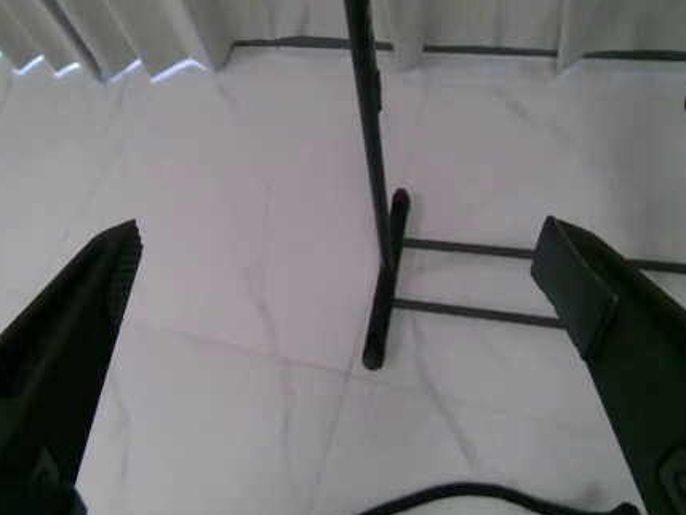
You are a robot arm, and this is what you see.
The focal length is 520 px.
The photo places the spot at pixel (114, 11) at a depth of 52.8 inches.
The scene depth at the spot at pixel (350, 179) is 48.2 inches.
The distance between the lens and the spot at pixel (685, 159) is 44.9 inches.
As far as I can tell, the spot at pixel (135, 507) is 35.7 inches from the camera.
Along the camera's viewing axis, the spot at pixel (645, 215) is 42.6 inches out.
As far as I can tell, the spot at pixel (335, 183) is 48.2 inches from the camera.
